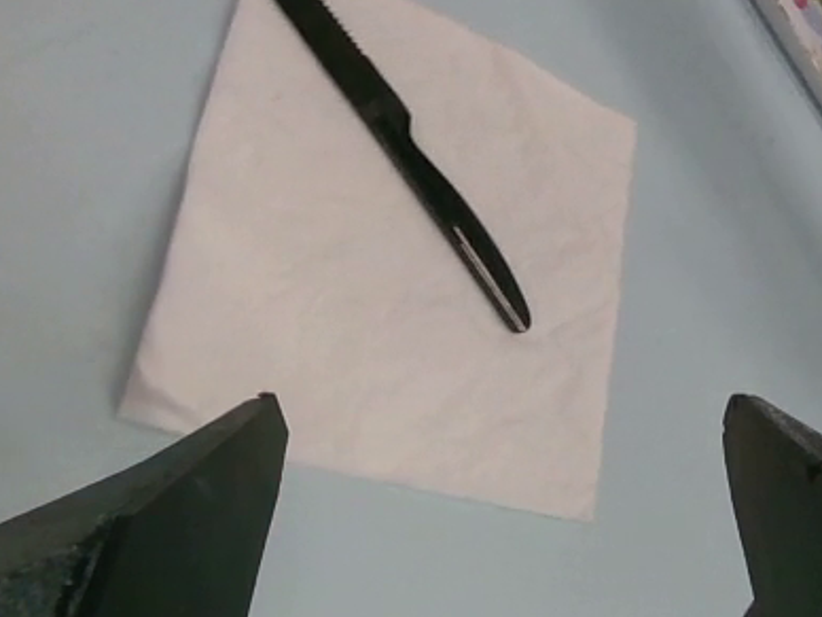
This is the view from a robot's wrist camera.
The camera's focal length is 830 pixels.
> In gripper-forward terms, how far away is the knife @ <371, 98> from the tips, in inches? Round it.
8
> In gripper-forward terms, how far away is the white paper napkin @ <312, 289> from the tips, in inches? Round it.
5
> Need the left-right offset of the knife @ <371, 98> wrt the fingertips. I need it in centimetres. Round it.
left 5
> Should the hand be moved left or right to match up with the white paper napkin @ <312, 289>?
left
